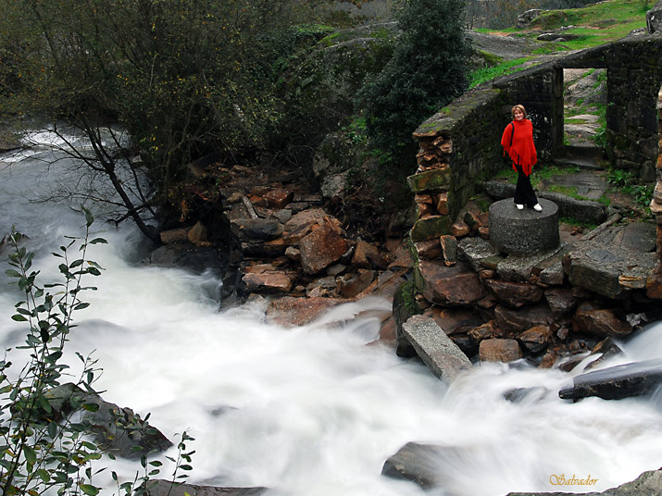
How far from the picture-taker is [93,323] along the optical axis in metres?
10.4

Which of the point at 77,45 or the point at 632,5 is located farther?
the point at 632,5

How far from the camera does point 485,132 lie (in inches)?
396

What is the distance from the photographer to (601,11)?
20.9 meters

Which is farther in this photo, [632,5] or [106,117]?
[632,5]

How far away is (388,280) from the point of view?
10.9m

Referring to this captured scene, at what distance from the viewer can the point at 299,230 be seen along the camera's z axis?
1235 centimetres

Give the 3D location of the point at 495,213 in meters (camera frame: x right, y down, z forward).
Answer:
(2.10, -0.44, 8.44)

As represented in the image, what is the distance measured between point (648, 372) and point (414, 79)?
6.27 metres

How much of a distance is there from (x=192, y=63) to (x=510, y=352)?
846 centimetres

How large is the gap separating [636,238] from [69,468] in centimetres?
682

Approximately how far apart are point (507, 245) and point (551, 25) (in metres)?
15.0

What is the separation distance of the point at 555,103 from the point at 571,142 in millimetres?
708

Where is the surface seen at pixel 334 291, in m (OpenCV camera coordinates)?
(0.06, 0.74, 11.23)

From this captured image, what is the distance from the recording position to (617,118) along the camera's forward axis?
9762 millimetres

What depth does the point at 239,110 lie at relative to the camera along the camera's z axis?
13.2 m

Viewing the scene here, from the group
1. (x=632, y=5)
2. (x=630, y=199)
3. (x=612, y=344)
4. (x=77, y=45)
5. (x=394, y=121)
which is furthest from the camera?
(x=632, y=5)

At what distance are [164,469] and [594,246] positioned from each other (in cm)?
545

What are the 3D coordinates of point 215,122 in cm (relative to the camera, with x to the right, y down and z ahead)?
(-238, -258, 1373)

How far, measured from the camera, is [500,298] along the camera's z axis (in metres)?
8.26

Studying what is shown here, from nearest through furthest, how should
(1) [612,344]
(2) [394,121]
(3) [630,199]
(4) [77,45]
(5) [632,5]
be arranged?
(1) [612,344] < (3) [630,199] < (2) [394,121] < (4) [77,45] < (5) [632,5]

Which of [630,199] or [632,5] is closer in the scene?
[630,199]

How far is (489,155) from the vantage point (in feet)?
33.5
